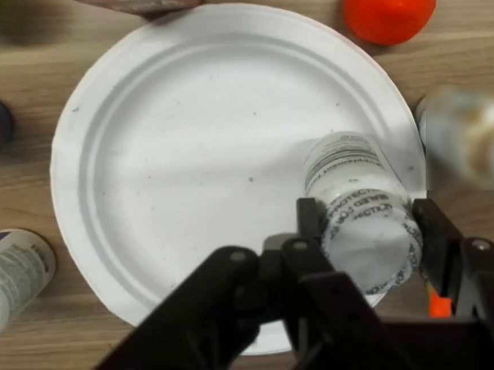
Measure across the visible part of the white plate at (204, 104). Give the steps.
Real size ≈ 20.4 cm
Opposite edges: (56, 212), (381, 68)
Size in the image = sqrt((381 - 56)^2 + (212 - 68)^2) = 355 px
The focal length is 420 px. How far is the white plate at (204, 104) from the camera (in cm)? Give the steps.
Depth = focal length * real size / size in the image = 420 * 20.4 / 355 = 24.1 cm
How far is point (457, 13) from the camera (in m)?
0.237
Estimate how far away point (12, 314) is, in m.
0.232
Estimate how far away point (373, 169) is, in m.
0.181
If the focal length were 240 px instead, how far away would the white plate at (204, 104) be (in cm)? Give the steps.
Depth = focal length * real size / size in the image = 240 * 20.4 / 355 = 13.8 cm
